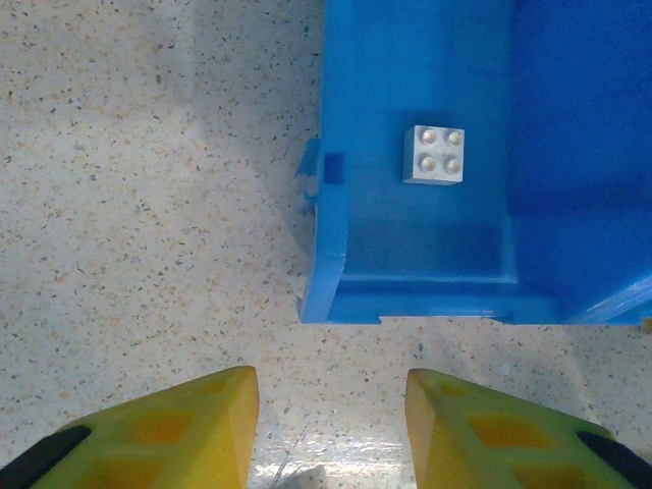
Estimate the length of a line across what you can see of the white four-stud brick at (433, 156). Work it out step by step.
True size ≈ 3.4 cm
Edges: (432, 183), (436, 126)
Size in pixels = sqrt((436 - 432)^2 + (183 - 126)^2) = 57 px
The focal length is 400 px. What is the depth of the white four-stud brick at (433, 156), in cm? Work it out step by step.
Distance = focal length * true size / size in pixels = 400 * 3.4 / 57 = 23.9 cm
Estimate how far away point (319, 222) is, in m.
0.137
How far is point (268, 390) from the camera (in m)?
0.247
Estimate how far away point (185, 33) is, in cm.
23.6
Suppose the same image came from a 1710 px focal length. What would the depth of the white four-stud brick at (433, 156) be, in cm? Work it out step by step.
Distance = focal length * true size / size in pixels = 1710 * 3.4 / 57 = 102.0 cm
